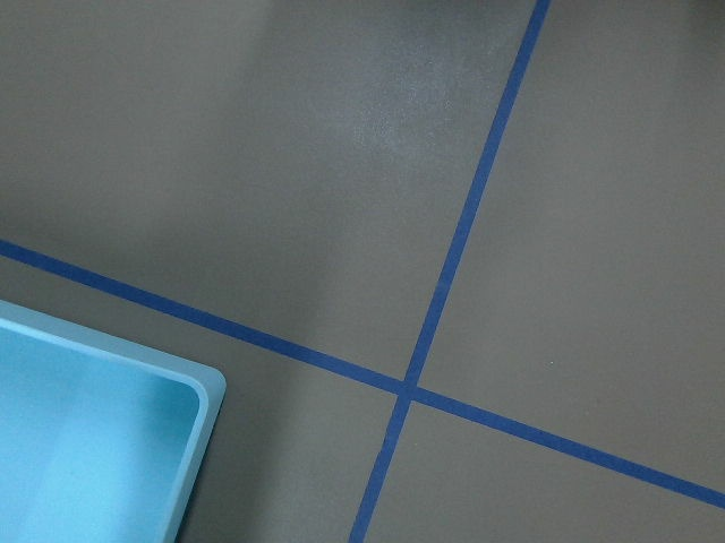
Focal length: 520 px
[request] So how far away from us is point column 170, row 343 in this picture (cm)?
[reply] 36.1 centimetres.
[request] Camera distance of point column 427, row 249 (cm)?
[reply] 37.6 centimetres.
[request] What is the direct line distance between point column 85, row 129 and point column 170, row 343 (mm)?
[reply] Approximately 163 millimetres.
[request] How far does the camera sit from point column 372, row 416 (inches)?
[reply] Approximately 14.4 inches.
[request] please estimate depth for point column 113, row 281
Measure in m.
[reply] Point column 113, row 281 sits about 0.362 metres away.
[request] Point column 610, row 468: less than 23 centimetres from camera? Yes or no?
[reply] no
